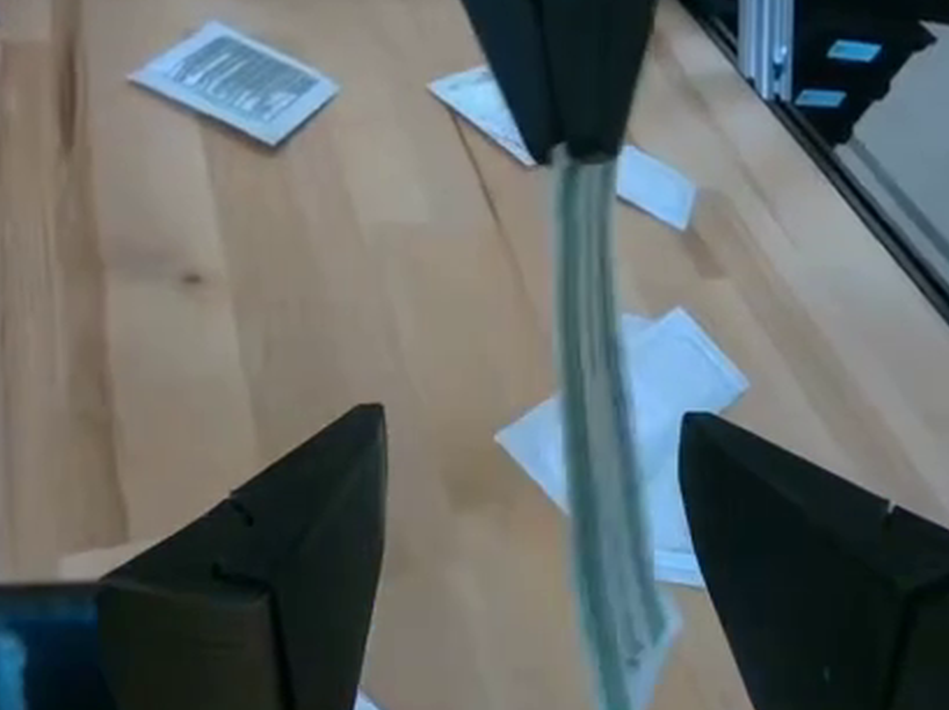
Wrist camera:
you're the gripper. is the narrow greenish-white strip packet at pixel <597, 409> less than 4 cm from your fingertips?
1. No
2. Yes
2
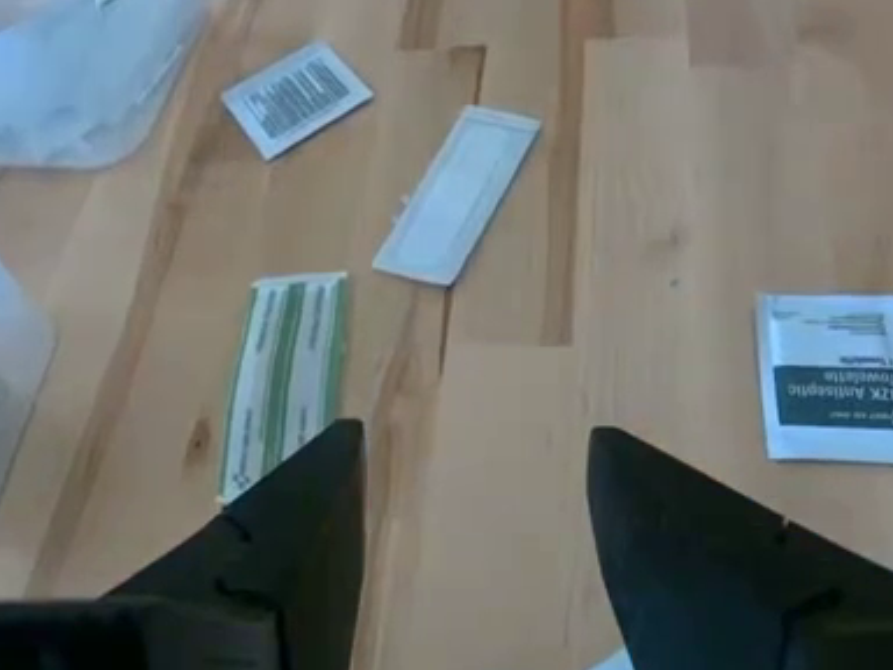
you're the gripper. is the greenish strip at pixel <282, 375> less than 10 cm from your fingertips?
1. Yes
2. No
2
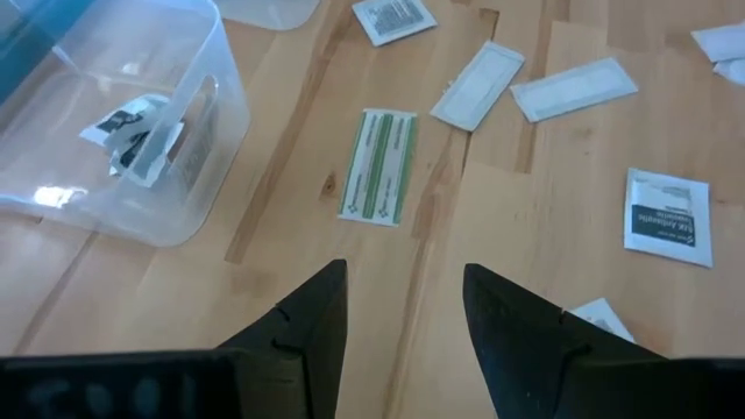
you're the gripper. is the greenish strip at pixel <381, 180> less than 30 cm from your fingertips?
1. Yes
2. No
1
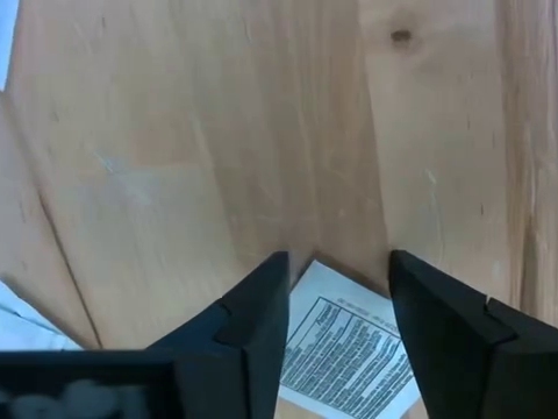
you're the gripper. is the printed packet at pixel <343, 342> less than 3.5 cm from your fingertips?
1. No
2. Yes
2
